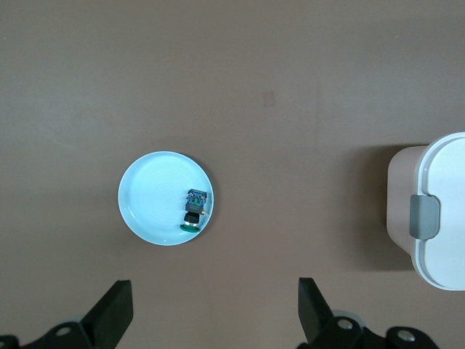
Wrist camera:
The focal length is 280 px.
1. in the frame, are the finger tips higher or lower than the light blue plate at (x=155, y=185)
lower
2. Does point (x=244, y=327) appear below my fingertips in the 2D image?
yes
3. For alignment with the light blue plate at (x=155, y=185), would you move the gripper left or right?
left
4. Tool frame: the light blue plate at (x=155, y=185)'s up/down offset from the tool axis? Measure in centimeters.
up by 1.3 centimetres
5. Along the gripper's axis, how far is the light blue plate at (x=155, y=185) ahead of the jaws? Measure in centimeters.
about 39.3 centimetres
